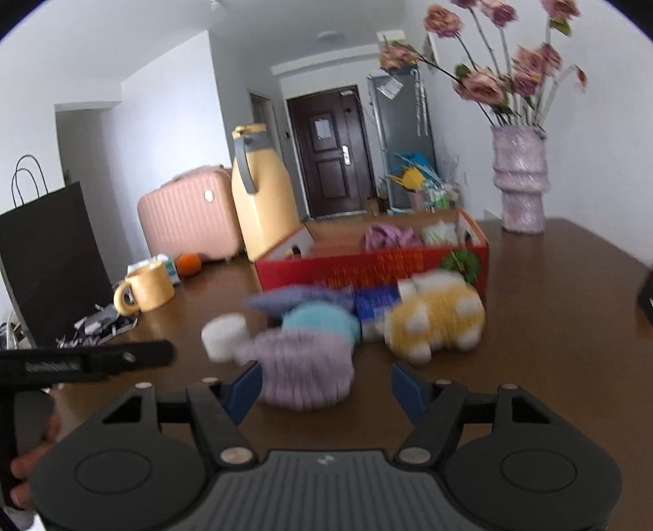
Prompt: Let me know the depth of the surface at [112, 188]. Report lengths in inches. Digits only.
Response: 117.4

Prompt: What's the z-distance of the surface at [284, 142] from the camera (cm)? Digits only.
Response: 418.7

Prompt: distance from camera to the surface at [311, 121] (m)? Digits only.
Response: 4.330

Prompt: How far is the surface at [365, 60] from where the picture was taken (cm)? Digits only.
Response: 366.9

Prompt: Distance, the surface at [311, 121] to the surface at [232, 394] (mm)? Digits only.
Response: 5061

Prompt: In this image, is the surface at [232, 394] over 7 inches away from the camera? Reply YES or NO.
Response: NO.

